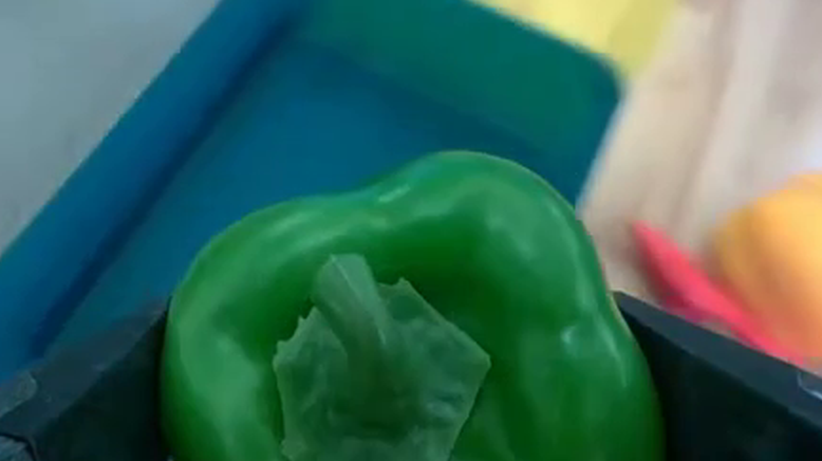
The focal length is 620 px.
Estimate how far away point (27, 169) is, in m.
1.222
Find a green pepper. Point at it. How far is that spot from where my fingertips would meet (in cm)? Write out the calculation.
Where the fingertips would meet: pixel (395, 326), depth ≈ 11.0 cm
Green pepper: pixel (412, 384), depth ≈ 8.1 cm
Ahead = object depth − fingertip depth = 8.1 − 11.0 = -2.9 cm
Right of the fingertips ≈ 0.0 cm
Down from the fingertips ≈ 0.3 cm
Total distance = √(ahead² + right² + down²) = √((-2.9)² + 0.0² + 0.3²) = 2.9 cm
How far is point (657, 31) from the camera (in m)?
0.370
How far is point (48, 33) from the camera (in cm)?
136.3
